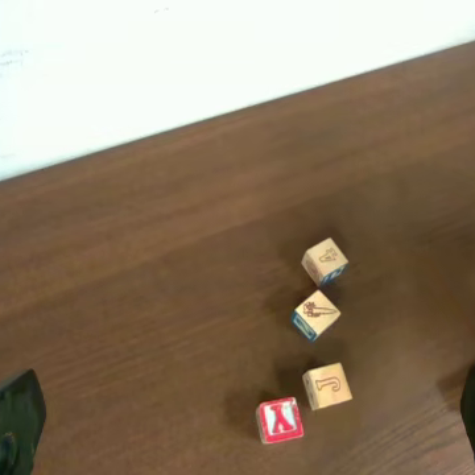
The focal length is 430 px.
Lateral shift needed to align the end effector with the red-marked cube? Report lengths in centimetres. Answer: Right 1.9 cm.
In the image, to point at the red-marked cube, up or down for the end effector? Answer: Down.
